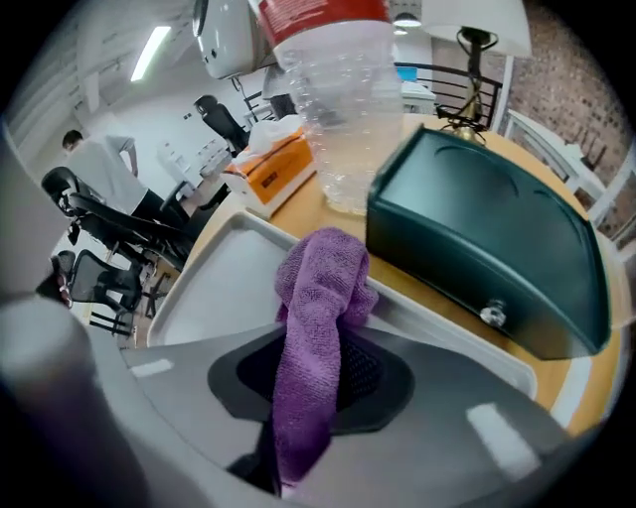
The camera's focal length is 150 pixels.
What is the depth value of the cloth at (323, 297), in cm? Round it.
9 centimeters

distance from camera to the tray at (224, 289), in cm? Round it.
17 centimeters

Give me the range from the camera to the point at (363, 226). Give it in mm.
182 millimeters

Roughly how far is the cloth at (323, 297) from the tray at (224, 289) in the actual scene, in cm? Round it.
14 centimeters

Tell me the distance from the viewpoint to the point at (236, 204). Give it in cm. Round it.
28 centimeters

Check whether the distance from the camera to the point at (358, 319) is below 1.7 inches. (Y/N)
N

